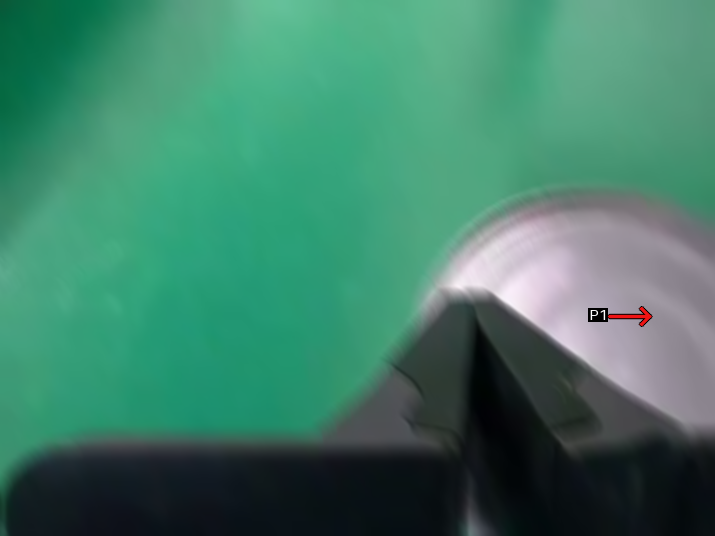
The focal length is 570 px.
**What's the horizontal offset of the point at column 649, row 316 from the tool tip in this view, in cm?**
right by 4.0 centimeters

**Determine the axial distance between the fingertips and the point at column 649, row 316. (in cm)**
1.5 centimeters

